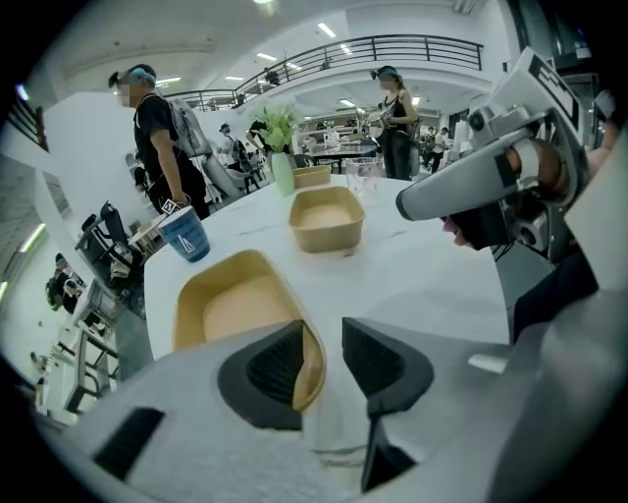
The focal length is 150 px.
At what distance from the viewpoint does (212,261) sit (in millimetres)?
240

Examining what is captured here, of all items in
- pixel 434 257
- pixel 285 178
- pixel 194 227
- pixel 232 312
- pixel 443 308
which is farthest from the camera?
pixel 285 178

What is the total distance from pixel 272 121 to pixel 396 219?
15.84 inches

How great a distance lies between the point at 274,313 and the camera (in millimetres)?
150

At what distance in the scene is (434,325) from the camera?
112 millimetres

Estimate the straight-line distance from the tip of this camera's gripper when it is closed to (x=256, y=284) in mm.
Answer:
115

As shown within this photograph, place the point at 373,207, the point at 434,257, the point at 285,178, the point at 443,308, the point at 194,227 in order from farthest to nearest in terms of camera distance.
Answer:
the point at 285,178 > the point at 373,207 > the point at 194,227 > the point at 434,257 > the point at 443,308

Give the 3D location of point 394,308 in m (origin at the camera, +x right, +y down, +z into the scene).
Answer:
(0.079, 0.062, 0.136)

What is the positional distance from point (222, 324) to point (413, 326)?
0.665 ft

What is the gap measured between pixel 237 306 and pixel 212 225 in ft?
1.057

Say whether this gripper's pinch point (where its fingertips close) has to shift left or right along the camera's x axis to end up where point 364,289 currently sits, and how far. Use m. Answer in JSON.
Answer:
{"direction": "right", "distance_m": 0.045}

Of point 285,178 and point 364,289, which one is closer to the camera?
point 364,289

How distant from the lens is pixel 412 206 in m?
0.086

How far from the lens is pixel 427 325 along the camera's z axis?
11.5cm

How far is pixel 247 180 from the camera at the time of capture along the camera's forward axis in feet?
5.848

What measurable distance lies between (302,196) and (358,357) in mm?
304

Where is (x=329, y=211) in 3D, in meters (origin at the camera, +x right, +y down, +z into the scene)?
(0.024, -0.080, 0.313)

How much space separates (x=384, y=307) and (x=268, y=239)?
0.222 m

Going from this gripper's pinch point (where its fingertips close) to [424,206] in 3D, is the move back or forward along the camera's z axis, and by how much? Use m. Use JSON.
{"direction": "back", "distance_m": 0.029}

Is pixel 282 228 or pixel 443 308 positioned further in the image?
pixel 282 228

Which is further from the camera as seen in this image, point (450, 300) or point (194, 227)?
point (194, 227)

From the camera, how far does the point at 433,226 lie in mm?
231

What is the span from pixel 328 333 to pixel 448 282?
0.512ft

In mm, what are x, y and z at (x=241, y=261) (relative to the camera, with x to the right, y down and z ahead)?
(-97, 17, 176)

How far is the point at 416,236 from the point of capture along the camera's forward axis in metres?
0.218

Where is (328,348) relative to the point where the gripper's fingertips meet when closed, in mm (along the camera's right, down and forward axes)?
(1, 37, 9)

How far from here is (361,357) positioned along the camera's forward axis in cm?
8.5
